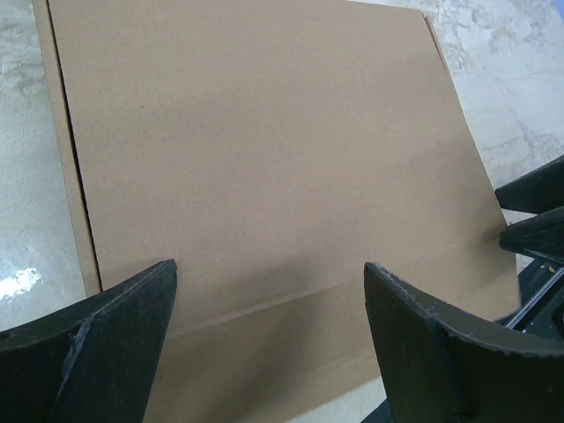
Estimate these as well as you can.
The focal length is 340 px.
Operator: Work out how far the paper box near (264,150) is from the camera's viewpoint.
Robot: Around 18 centimetres.
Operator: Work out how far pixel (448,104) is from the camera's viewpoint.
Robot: Around 25 centimetres.
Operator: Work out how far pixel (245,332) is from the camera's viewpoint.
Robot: Around 16 centimetres.
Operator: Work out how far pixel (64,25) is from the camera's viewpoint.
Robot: Around 16 centimetres.
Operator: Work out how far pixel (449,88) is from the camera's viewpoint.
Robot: Around 26 centimetres.
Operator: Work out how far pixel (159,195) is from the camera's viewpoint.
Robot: Around 15 centimetres.
